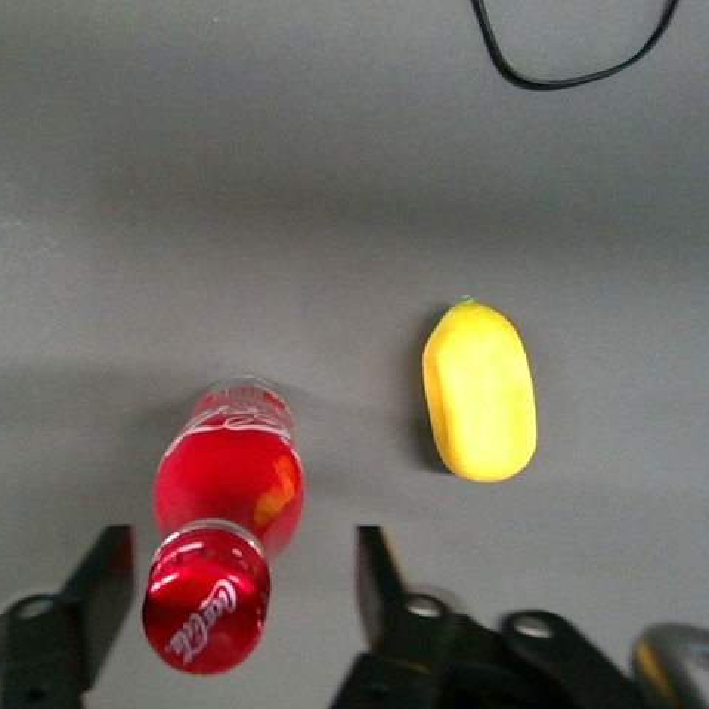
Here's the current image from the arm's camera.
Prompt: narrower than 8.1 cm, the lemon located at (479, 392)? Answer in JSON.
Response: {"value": true}

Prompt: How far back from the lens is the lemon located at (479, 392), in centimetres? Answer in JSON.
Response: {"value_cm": 26.2}

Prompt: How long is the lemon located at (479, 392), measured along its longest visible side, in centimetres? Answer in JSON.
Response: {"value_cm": 8.5}

